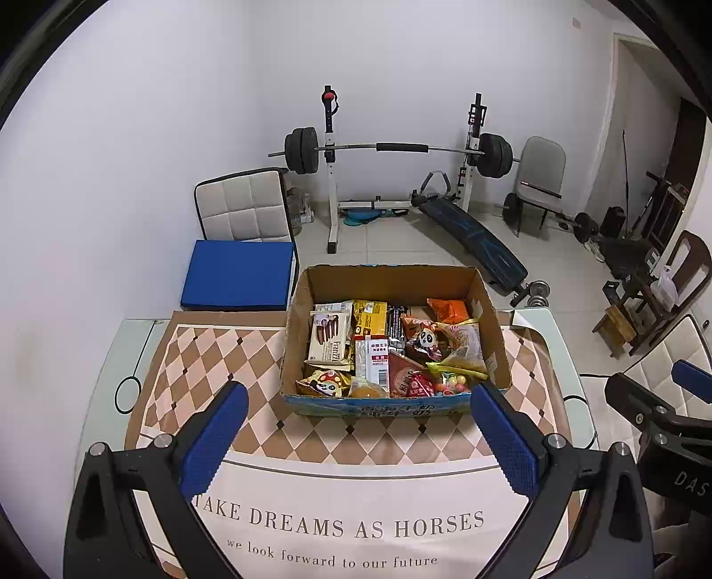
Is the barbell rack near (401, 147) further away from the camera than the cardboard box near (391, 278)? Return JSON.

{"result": true}

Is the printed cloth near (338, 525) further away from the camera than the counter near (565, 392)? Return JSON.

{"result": false}

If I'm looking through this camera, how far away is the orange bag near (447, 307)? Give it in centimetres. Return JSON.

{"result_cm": 50.4}

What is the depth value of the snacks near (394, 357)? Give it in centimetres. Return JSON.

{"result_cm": 45.9}

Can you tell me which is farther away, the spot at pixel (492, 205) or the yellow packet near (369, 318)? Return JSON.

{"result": "spot at pixel (492, 205)"}

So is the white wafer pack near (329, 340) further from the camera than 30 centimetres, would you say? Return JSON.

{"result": true}

